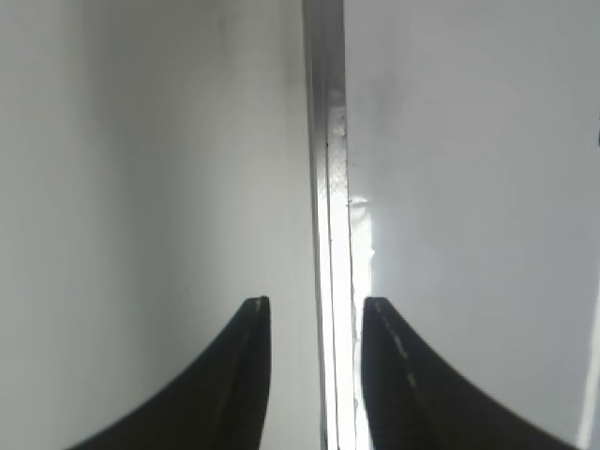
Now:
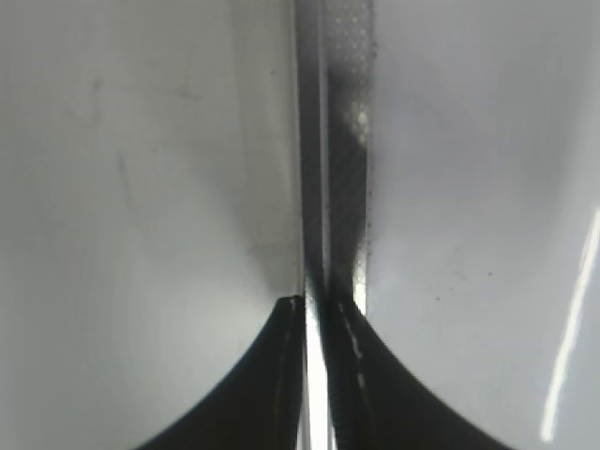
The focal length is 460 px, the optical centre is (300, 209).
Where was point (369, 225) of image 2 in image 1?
[347, 64]
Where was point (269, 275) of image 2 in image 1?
[296, 94]
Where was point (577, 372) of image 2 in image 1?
[473, 164]
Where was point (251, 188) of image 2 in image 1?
[288, 43]
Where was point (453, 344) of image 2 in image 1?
[397, 140]
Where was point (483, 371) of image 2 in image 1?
[416, 159]
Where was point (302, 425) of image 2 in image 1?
[314, 197]
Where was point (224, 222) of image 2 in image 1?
[274, 63]
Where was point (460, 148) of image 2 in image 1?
[391, 21]
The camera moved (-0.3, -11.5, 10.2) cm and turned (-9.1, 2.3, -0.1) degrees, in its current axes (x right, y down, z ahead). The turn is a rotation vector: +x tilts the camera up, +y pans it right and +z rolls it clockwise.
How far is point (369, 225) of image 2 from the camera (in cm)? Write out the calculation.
Same point in image 1: (347, 64)
Lens distortion: small
Without the rotation = (347, 64) rotated by (9.1, -2.3, 0.1) degrees = (331, -21)
Disparity in y = -21 − 225 = -246 px
Pixels from centre = -21 − 209 = -230 px
Depth = (focal length × move down − pixels from centre × move ahead) / disparity = (460 × (-11.5) − (-230) × 10.2) / (-246) = (-5290 − (-2346)) / (-246) = -2944 / (-246) = 12.0 cm
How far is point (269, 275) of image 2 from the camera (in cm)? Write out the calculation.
Same point in image 1: (296, 94)
Lens distortion: small
Without the rotation = (296, 94) rotated by (9.1, -2.3, 0.1) degrees = (277, 12)
Disparity in y = 12 − 275 = -263 px
Pixels from centre = 12 − 209 = -197 px
Depth = (focal length × move down − pixels from centre × move ahead) / disparity = (460 × (-11.5) − (-197) × 10.2) / (-263) = (-5290 − (-2009.4)) / (-263) = -3280.6 / (-263) = 12.5 cm
